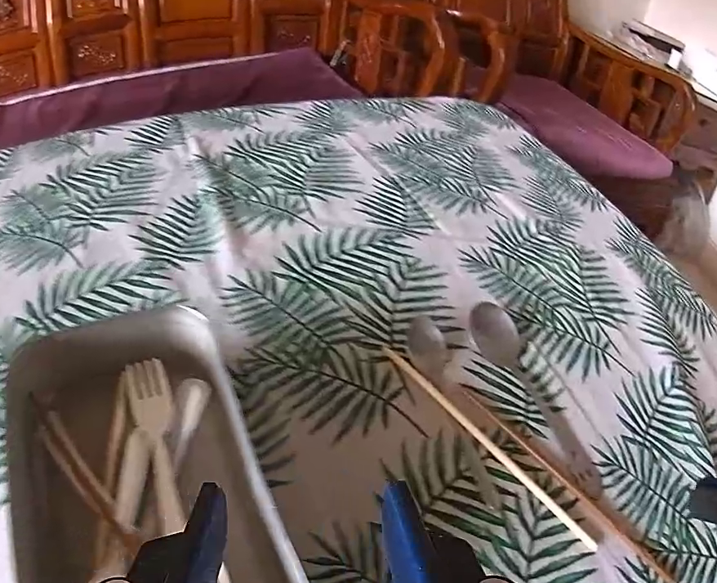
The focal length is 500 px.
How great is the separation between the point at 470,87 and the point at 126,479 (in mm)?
914

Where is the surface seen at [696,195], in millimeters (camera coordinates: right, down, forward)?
(1233, -396, 1512)

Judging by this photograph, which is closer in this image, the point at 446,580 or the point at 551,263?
the point at 446,580

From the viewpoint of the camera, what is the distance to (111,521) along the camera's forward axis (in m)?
0.205

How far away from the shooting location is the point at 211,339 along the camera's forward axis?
267mm

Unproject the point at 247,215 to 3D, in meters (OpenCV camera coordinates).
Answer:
(-0.099, -0.070, 0.444)

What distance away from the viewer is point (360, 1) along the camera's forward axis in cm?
97.9

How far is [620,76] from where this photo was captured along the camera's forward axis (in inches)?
49.59

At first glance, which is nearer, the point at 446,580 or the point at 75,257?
the point at 446,580

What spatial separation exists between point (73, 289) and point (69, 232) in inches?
3.28

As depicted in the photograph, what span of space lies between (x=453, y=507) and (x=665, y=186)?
1.265 m

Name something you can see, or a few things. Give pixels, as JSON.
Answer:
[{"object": "grey tray", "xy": [273, 533]}]

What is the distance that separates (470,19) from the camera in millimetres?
842

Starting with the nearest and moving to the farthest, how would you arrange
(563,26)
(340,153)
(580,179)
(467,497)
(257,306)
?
(467,497) < (257,306) < (340,153) < (580,179) < (563,26)

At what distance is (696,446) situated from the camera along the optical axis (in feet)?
1.072

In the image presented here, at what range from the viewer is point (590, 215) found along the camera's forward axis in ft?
1.865

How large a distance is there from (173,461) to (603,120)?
4.508 feet

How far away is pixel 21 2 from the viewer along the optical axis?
0.846m
